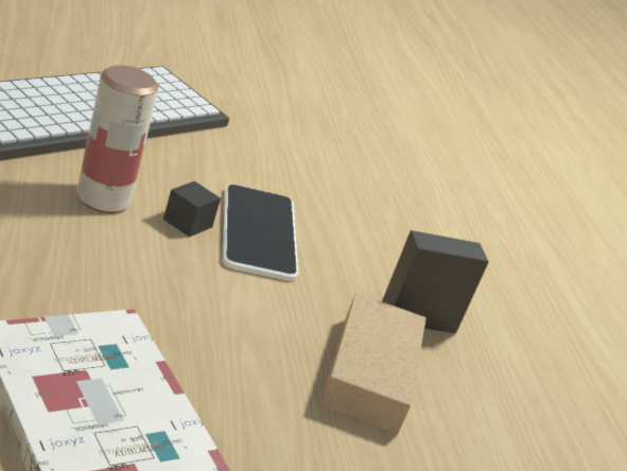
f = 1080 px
### Is the point at (53, 396) located more distant from the camera compared to the box at (436, 279)? Reply YES or NO.
NO

### Is the keyboard at (21, 119) located more distant from the camera compared to the book at (98, 415)? Reply YES or NO.
YES

### Is the point at (92, 265) located more distant from the camera compared to the point at (257, 178)? Reply YES or NO.
NO

### Is the point at (132, 185) located more distant from the camera compared to the point at (396, 79)? Reply YES or NO.
NO

### What's the camera depth reading for the point at (19, 435)? Tell me briefly.
Roughly 74.3 cm.

### Depth of the point at (103, 350) from the viewer? Tell me briefly.
Depth: 83.2 cm.

